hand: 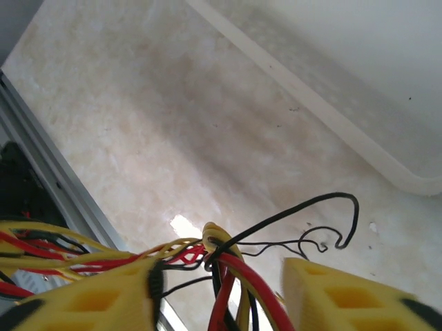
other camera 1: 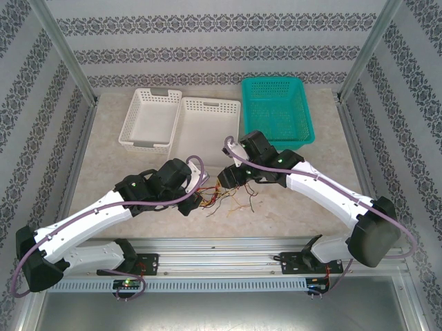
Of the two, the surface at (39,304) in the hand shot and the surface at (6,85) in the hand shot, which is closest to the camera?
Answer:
The surface at (39,304) in the hand shot.
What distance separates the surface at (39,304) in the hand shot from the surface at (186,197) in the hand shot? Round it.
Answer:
23cm.
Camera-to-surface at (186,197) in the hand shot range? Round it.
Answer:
30cm.
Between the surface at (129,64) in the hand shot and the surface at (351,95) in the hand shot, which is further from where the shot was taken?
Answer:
The surface at (129,64) in the hand shot.
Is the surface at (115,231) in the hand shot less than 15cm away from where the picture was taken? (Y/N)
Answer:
N.
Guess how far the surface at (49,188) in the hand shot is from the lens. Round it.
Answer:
39cm.
